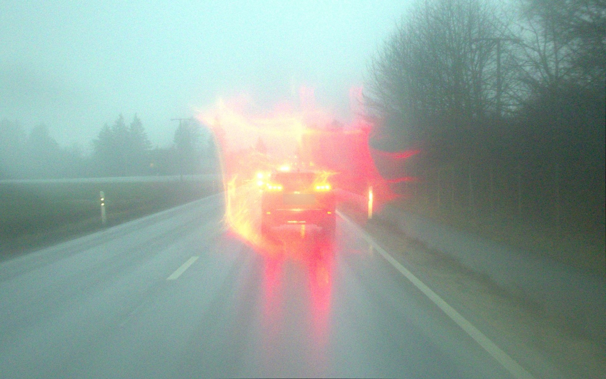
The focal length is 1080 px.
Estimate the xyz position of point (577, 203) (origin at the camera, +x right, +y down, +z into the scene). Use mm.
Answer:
(7756, 497, 30318)

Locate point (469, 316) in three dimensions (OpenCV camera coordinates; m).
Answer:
(1.71, 1.32, 10.99)

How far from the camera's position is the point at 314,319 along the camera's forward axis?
24383 millimetres

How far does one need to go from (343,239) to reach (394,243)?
186cm

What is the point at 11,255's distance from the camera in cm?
2233

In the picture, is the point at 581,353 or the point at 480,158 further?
the point at 480,158

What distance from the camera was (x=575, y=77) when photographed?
1985cm

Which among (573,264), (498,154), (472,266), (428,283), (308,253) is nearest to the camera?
(428,283)

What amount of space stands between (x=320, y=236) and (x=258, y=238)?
1423mm

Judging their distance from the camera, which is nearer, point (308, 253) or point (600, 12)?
point (600, 12)

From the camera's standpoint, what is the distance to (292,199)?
2433 centimetres

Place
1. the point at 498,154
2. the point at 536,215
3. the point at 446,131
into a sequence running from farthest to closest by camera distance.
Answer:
the point at 446,131
the point at 498,154
the point at 536,215

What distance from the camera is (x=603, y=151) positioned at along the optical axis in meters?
26.1

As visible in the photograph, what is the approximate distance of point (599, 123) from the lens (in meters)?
30.2

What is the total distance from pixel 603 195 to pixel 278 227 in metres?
8.43

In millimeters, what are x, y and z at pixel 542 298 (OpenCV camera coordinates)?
(2843, 1320, 12725)

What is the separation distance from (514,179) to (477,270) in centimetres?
2083

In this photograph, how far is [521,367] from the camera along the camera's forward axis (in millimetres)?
8496

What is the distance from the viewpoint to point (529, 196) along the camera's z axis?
37.6 metres

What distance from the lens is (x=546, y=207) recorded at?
32.4 m

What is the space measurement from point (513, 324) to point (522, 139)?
83.1 ft

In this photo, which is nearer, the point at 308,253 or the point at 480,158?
the point at 308,253

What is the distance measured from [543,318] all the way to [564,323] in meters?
1.38
